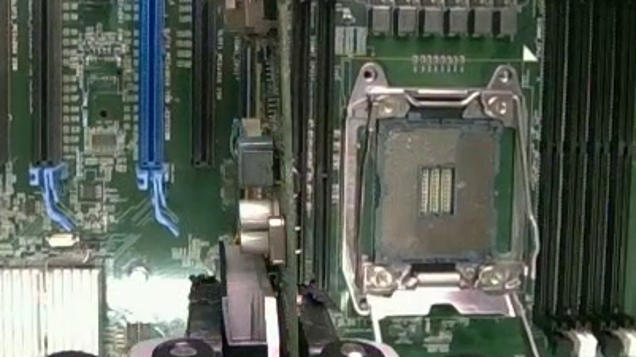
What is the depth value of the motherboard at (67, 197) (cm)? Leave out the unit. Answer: 25.0
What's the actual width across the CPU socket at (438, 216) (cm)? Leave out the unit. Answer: 7.8
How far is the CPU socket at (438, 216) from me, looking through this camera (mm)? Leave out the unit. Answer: 255
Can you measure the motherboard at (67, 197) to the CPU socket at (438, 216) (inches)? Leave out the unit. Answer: 5.9
